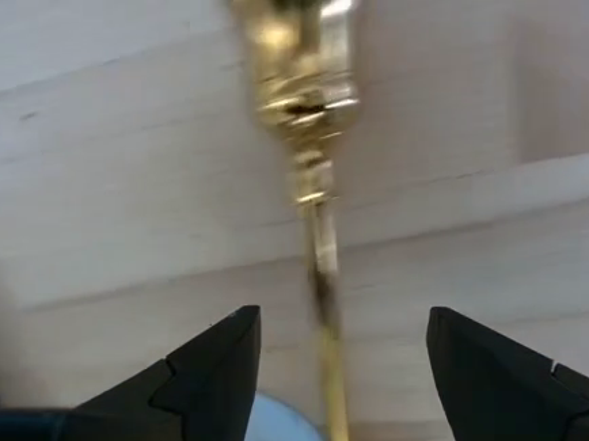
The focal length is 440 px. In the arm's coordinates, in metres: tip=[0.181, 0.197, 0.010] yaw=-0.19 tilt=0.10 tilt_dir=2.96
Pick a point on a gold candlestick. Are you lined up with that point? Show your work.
Gold candlestick: pixel (296, 29)
Going straight down, the gripper lands at: (344, 290)
Gap right in the image ≈ -0.012 m
Gap up in the image ≈ 0.068 m
Image right, in the arm's axes = (cos(yaw), sin(yaw)) = (cos(-0.19), sin(-0.19)) = (0.982, -0.189)
Image up, in the arm's axes = (-sin(yaw), cos(yaw)) = (0.189, 0.982)
Move = gap right × image right + gap up × image up = -0.012 × (0.982, -0.189) + 0.068 × (0.189, 0.982) = (0.001, 0.069) m
Goal = tip + move = (0.181, 0.197) + (0.001, 0.069) = (0.182, 0.266) m
Distance to move = √(0.001² + 0.069²) = 0.069 m
Lined up (within 0.02 m)? 0.069 ≥ 0.02, so no
